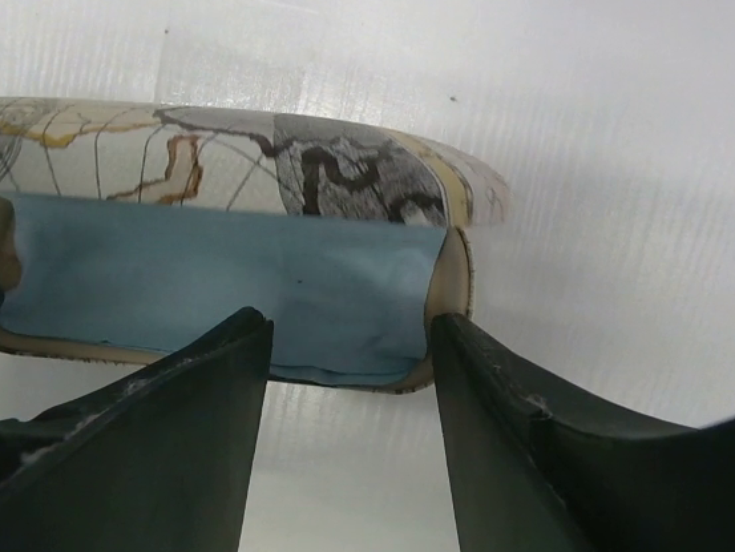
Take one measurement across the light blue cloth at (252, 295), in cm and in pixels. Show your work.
Physical span ≈ 12.8 cm
Endpoints: (23, 277), (423, 309)
Span in the image = √((423 − 23)² + (309 − 277)²) = 401 px
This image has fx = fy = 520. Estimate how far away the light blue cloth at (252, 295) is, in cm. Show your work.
Distance = focal length × physical span ÷ span in the image = 520 × 12.8 ÷ 401 = 16.6 cm
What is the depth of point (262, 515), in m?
0.19
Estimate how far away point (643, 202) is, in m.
0.17
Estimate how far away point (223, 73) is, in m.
0.17
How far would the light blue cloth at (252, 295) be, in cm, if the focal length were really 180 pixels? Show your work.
Distance = focal length × physical span ÷ span in the image = 180 × 12.8 ÷ 401 = 5.7 cm
